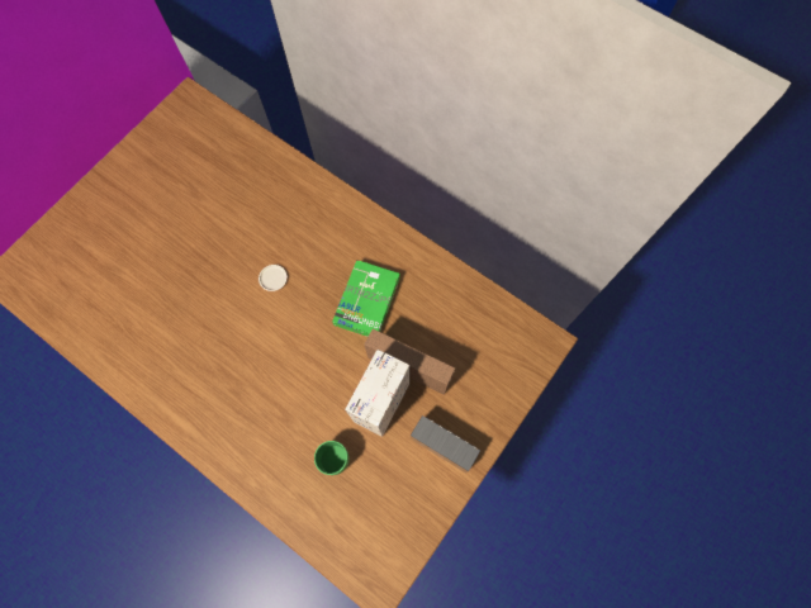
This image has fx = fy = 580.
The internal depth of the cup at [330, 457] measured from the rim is 55 millimeters.
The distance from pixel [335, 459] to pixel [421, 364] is 225 millimeters.
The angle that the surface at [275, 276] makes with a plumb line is 89 deg.
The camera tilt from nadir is 18 deg.
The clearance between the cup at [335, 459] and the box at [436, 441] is 106 millimeters.
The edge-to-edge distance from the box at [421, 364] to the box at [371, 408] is 8 millimeters.
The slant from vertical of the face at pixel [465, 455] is 90 deg.
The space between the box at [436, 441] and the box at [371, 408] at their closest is 44 millimeters.
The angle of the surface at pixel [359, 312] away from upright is 90 deg.
